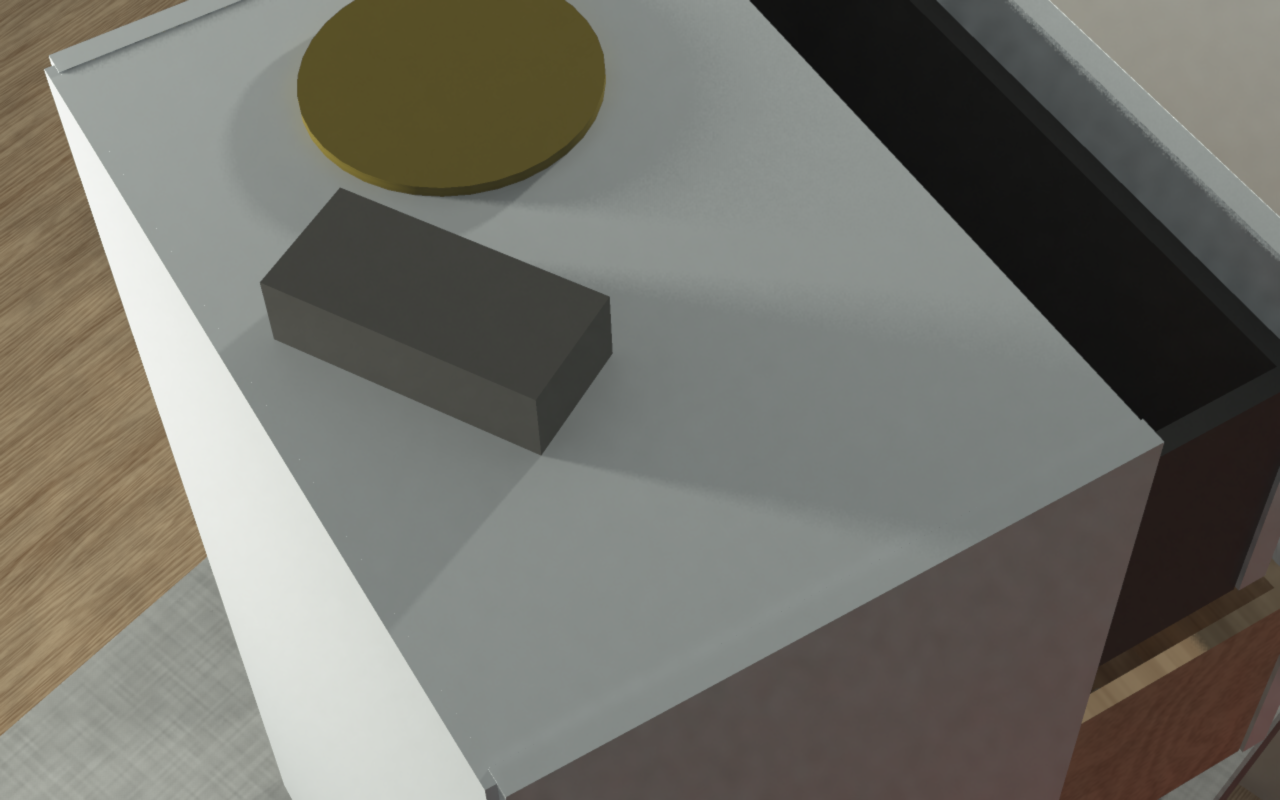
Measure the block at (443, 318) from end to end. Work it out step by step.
Real span: about 9.5 cm
Endpoints: (287, 250), (591, 383)
Apparent span = sqrt((591 - 287)^2 + (383 - 250)^2) = 332 px
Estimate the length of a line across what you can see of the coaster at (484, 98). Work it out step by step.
Real span: about 9.7 cm
Endpoints: (298, 98), (603, 98)
Apparent span = 603 - 298 = 305 px
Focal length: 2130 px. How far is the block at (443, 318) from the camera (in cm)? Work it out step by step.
Depth = focal length * real span / apparent span = 2130 * 9.5 / 332 = 60.9 cm
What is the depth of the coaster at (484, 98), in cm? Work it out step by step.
Depth = focal length * real span / apparent span = 2130 * 9.7 / 305 = 67.7 cm
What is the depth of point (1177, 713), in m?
0.819
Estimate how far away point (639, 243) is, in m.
0.640
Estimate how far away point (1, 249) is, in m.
2.339
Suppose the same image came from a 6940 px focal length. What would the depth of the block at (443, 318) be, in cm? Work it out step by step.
Depth = focal length * real span / apparent span = 6940 * 9.5 / 332 = 198.6 cm
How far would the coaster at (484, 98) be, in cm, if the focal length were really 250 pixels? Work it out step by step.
Depth = focal length * real span / apparent span = 250 * 9.7 / 305 = 8.0 cm
